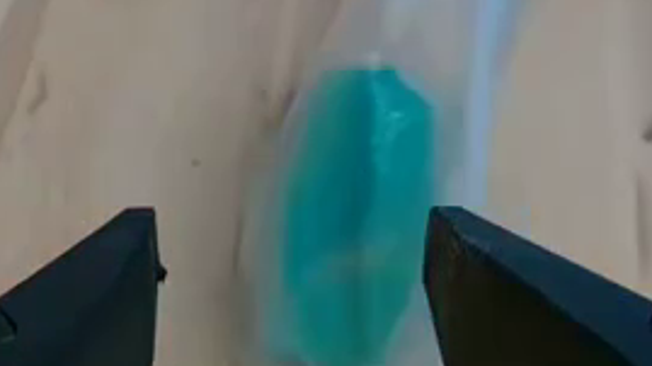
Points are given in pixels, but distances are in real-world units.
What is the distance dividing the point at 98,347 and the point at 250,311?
211mm

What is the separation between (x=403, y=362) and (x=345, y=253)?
5.3cm

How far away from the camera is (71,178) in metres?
0.264

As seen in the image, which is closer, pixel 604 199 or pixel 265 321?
pixel 265 321

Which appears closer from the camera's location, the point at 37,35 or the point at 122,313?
the point at 122,313

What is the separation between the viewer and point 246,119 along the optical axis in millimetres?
302

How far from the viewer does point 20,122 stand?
259mm

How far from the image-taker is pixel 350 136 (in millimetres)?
292

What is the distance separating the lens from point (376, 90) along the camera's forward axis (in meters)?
0.295

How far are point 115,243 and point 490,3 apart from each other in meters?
0.323

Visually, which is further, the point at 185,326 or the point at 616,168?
the point at 616,168

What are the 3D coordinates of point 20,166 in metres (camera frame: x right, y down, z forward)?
(-0.104, -0.005, 0.256)

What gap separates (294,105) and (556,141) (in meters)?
0.131

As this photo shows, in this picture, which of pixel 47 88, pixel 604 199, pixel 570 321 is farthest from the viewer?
pixel 604 199

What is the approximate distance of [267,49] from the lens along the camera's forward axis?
31.5 centimetres

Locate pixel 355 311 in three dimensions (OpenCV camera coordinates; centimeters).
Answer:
(0.9, 4.3, 27.9)

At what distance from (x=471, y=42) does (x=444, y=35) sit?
0.048 ft

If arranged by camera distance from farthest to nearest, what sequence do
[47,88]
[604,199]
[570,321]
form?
[604,199] > [47,88] > [570,321]

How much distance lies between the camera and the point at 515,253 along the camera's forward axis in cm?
9.3

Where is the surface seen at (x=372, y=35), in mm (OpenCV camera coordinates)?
(19, -64, 342)

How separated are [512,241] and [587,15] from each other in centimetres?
34.3

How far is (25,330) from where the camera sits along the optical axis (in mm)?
67

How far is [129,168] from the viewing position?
27.5cm
